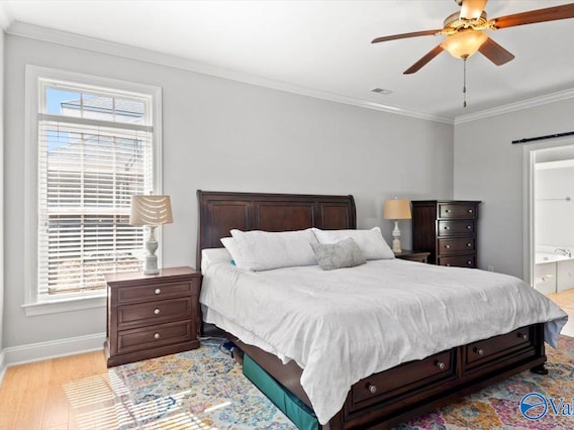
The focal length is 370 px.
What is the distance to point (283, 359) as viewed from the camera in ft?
6.72

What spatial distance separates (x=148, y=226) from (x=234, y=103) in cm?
165

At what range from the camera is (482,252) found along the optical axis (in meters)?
5.60

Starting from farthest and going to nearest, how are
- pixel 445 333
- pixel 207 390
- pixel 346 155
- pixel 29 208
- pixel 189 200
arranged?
pixel 346 155 → pixel 189 200 → pixel 29 208 → pixel 207 390 → pixel 445 333

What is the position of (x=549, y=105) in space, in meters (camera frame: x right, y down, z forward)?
(3.47, -1.45, 4.74)

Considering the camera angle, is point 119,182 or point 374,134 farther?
point 374,134

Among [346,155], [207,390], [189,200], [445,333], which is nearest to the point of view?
[445,333]

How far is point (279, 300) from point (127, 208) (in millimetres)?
2025

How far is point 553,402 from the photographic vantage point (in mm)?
2262

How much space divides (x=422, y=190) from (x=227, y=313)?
394 cm

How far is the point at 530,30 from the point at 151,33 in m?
3.19

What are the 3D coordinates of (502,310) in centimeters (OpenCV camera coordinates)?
(143, 63, 239)

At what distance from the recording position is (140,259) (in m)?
3.60

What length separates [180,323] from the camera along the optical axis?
126 inches

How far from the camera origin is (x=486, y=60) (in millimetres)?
3589

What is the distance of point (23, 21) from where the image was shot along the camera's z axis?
3.03 metres

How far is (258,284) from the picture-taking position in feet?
8.65

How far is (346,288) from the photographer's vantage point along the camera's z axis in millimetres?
2459

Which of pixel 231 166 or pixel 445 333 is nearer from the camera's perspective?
pixel 445 333

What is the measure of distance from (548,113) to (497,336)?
3760 millimetres

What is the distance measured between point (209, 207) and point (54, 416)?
211 centimetres

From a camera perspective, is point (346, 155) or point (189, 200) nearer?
point (189, 200)

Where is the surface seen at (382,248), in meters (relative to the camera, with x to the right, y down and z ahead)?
(1.02, 0.36, 3.91)
